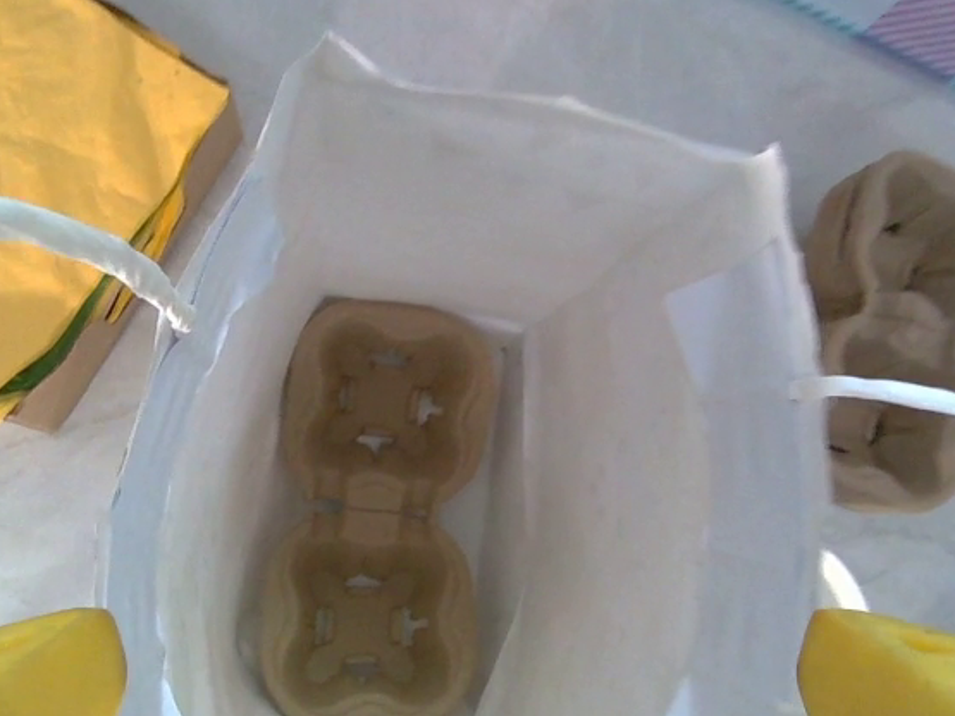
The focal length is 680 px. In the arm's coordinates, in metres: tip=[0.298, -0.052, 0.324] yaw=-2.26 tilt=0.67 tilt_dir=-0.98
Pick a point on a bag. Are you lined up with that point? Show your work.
Bag: at (639, 493)
Going straight down, the gripper lands at: (341, 553)
Gap right in the image: about 0.093 m
Gap up in the image: about 0.025 m
Image right, in the arm's axes = (cos(yaw), sin(yaw)) = (cos(-2.26), sin(-2.26)) = (-0.636, -0.772)
Image up, in the arm's axes = (-sin(yaw), cos(yaw)) = (0.772, -0.636)
Move = gap right * image right + gap up * image up = 0.093 * (-0.636, -0.772) + 0.025 * (0.772, -0.636) = (-0.040, -0.088) m
Goal = tip + move = (0.298, -0.052) + (-0.040, -0.088) = (0.258, -0.140) m
Distance to move = sqrt((-0.040)^2 + (-0.088)^2) = 0.097 m
Lined up (within 0.02 m)? 0.097 >= 0.02, so no
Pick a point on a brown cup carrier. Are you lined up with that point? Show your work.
Brown cup carrier: at (372, 518)
Going straight down, the gripper lands at: (341, 553)
Gap right in the image: about 0.015 m
Gap up in the image: about 0.018 m
Image right, in the arm's axes = (cos(yaw), sin(yaw)) = (cos(-2.26), sin(-2.26)) = (-0.636, -0.772)
Image up, in the arm's axes = (-sin(yaw), cos(yaw)) = (0.772, -0.636)
Move = gap right * image right + gap up * image up = 0.015 * (-0.636, -0.772) + 0.018 * (0.772, -0.636) = (0.004, -0.023) m
Goal = tip + move = (0.298, -0.052) + (0.004, -0.023) = (0.302, -0.075) m
Distance to move = sqrt(0.004^2 + (-0.023)^2) = 0.023 m
Lined up (within 0.02 m)? 0.023 >= 0.02, so no
